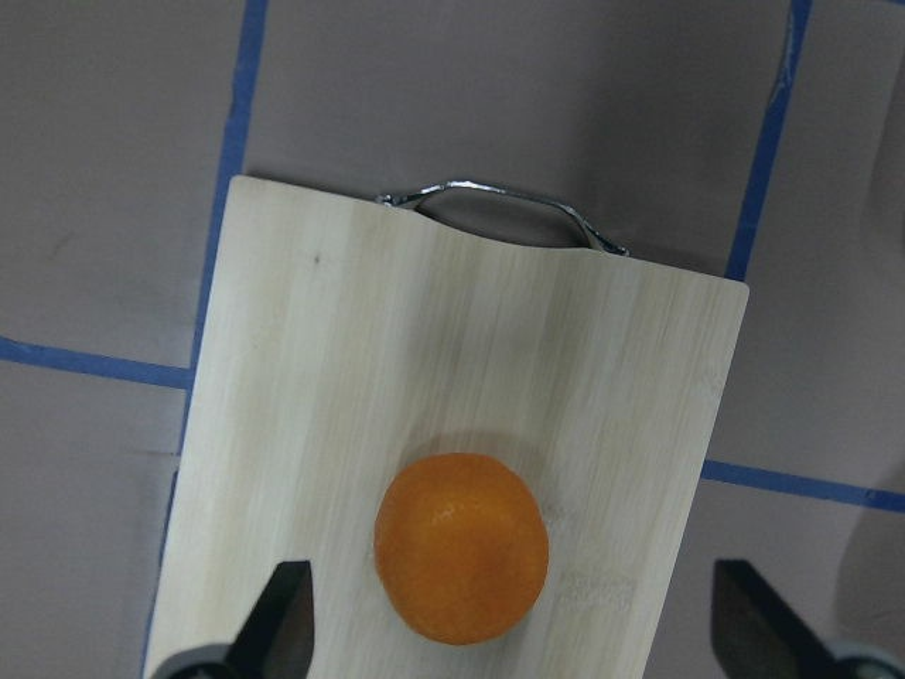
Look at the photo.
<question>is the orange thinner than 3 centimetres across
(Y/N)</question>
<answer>N.</answer>
